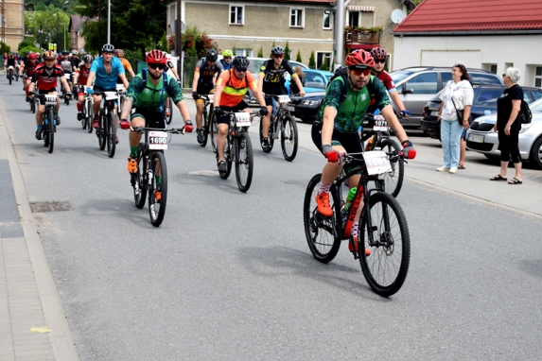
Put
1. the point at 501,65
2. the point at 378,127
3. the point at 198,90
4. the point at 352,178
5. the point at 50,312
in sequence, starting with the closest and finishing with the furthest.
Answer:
the point at 50,312, the point at 352,178, the point at 378,127, the point at 198,90, the point at 501,65

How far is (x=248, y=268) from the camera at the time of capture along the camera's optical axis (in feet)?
21.5

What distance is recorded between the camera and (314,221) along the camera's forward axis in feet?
22.3

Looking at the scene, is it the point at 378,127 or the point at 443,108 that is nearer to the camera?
the point at 378,127

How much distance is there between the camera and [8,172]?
11.4 metres

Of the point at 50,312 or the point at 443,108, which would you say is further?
the point at 443,108

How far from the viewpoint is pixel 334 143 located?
647 centimetres

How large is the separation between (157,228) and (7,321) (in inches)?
131

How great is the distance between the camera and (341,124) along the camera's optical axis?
21.5 ft

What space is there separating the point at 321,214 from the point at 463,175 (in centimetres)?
713

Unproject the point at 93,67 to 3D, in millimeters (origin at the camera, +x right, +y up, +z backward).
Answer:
(-3355, 2135, -14492)

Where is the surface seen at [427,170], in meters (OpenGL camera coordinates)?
(2.78, 0.18, -13.51)

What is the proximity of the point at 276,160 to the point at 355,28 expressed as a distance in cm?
4556

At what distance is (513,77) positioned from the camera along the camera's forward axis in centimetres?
1197

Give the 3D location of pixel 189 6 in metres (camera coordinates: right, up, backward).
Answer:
(-6.02, 12.94, -56.67)

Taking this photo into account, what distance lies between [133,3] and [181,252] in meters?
61.1

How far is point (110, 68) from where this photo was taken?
14593mm

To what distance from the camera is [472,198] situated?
1056cm

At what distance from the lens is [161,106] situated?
9022mm

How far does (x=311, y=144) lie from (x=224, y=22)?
4188 centimetres

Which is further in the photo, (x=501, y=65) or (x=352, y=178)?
(x=501, y=65)

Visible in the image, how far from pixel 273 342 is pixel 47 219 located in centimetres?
453

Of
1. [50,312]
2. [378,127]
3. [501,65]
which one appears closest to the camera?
[50,312]
